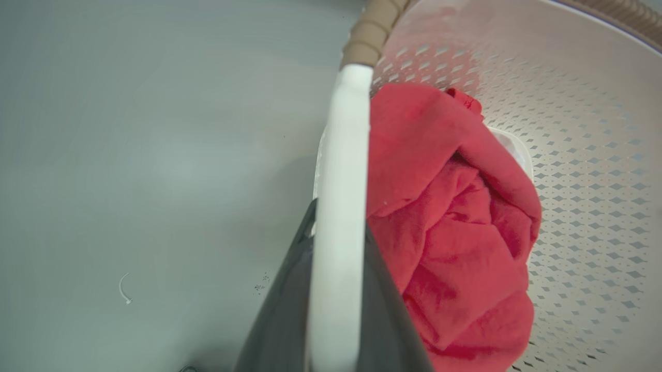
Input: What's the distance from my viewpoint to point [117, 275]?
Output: About 29.6 cm
